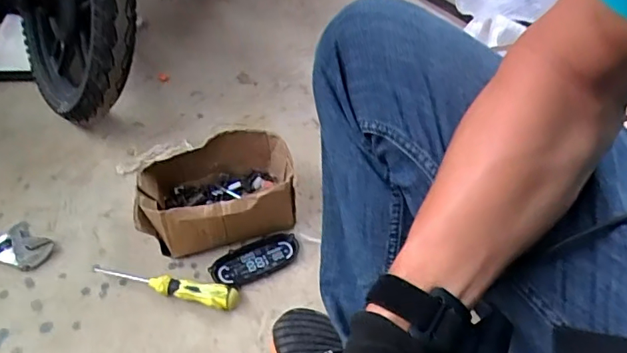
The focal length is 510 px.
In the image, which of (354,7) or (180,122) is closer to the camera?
(354,7)

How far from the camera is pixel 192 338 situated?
0.67m

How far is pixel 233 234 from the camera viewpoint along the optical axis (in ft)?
2.43

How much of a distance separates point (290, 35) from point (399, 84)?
2.659 feet

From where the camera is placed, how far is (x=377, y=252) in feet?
1.46

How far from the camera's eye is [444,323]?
0.967 ft

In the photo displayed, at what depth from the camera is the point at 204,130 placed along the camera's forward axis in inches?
36.94

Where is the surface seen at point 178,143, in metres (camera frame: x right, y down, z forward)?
(-0.240, -0.058, 0.907)

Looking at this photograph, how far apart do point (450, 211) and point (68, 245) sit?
0.63m

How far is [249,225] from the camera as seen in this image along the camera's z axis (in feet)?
2.42

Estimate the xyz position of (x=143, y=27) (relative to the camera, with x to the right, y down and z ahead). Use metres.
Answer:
(-0.383, -0.335, 1.151)

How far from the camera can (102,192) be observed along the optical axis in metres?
0.82

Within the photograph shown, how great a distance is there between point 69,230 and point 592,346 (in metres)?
0.71

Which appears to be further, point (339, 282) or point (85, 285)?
point (85, 285)

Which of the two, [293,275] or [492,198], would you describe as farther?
[293,275]

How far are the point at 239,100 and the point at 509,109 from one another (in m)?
0.72

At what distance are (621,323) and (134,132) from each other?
784mm

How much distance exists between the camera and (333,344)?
0.59m

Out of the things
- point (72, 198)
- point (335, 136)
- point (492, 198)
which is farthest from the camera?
point (72, 198)

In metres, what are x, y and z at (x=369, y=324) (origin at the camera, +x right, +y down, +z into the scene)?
(0.033, 0.086, 0.297)

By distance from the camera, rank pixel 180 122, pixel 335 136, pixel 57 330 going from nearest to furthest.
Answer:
pixel 335 136
pixel 57 330
pixel 180 122

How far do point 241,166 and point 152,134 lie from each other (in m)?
0.19

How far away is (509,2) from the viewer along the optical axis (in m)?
1.06
